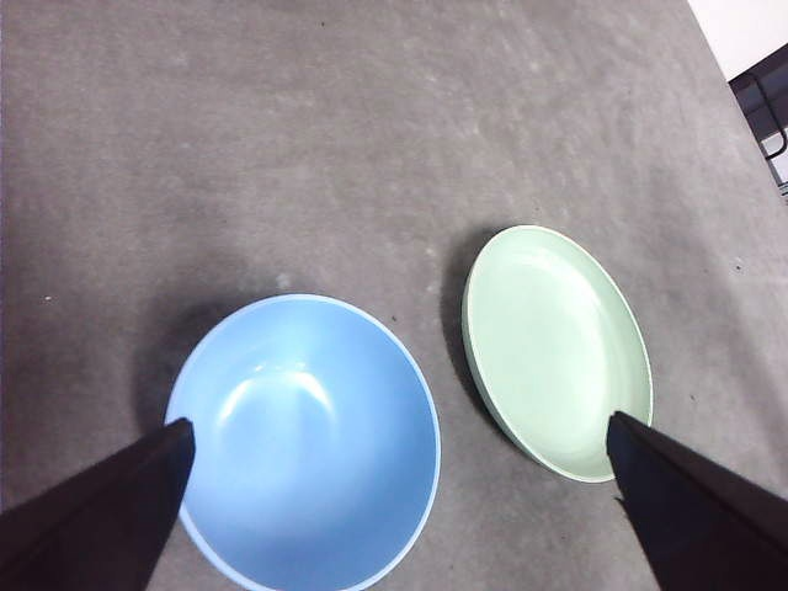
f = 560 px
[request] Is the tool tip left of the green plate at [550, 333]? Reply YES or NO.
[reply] YES.
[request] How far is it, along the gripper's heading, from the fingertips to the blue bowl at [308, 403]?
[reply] The blue bowl: 167 millimetres.
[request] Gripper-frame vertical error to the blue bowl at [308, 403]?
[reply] The TCP, moving up or down in the end effector's frame to center on the blue bowl at [308, 403], needs to go 95 millimetres down.
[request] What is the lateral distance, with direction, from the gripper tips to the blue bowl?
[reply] 54 millimetres to the left, approximately.
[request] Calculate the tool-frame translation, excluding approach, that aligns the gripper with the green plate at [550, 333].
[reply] It's 119 millimetres to the right and 116 millimetres down in the gripper's frame.
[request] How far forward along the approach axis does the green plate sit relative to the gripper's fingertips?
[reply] 311 millimetres more.
